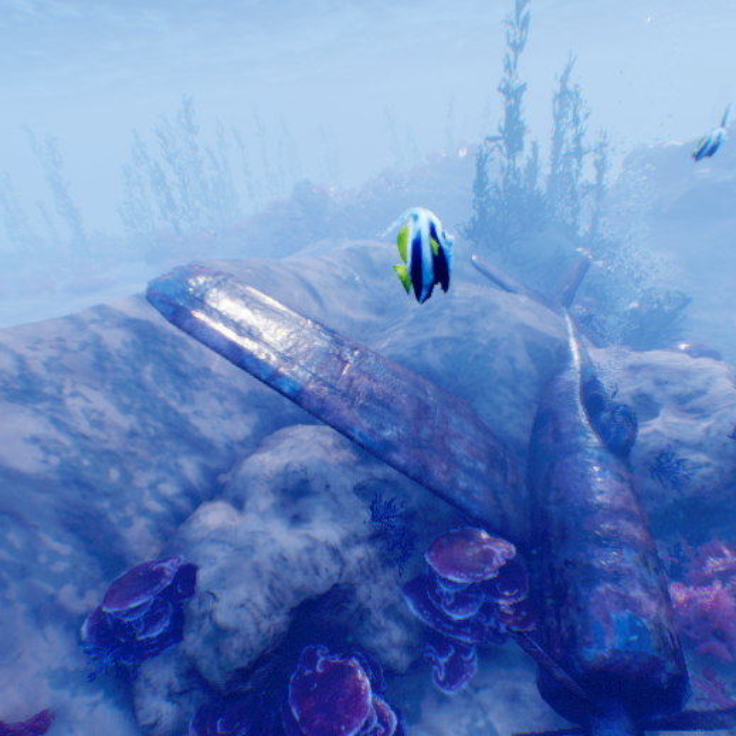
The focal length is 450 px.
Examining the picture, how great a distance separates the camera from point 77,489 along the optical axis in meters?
5.97

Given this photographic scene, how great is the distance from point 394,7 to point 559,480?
34281 mm

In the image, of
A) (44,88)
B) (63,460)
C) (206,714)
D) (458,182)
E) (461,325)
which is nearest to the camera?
(206,714)

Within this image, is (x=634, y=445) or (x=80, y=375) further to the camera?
(x=634, y=445)

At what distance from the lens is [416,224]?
2.81 m

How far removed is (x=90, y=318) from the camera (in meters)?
7.56

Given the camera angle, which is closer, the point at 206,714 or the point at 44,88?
the point at 206,714

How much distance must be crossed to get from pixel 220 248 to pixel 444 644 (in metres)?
24.1

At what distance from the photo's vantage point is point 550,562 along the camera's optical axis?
17.6 ft

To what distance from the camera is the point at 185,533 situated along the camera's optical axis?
6.13m

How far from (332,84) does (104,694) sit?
71723 millimetres

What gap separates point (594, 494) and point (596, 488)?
4.4 inches

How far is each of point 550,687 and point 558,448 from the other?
3202 millimetres

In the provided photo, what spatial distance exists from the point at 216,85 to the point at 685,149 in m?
51.4

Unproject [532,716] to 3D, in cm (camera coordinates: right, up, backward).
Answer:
(188, -398, -494)

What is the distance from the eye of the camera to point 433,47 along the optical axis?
44.5 m

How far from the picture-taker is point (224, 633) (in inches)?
183

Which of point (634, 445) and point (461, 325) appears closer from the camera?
point (634, 445)

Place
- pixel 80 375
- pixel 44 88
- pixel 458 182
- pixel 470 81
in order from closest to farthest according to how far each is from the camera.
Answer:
pixel 80 375, pixel 458 182, pixel 44 88, pixel 470 81

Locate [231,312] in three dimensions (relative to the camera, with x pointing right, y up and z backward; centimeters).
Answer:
(-182, 73, -622)

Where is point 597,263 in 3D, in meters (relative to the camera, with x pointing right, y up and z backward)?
(8.23, 3.72, -16.03)

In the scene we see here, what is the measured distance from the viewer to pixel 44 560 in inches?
214

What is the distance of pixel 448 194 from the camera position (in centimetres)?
2619
